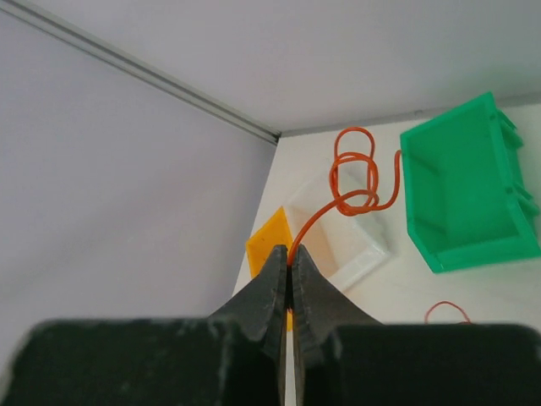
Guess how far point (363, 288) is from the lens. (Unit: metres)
0.546 m
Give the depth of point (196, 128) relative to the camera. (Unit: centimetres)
82.3 cm
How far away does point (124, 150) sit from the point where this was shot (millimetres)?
746 mm
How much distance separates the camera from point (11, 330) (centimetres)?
65.7 cm
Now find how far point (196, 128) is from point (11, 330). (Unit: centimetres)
50.8 cm
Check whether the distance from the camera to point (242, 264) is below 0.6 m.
no
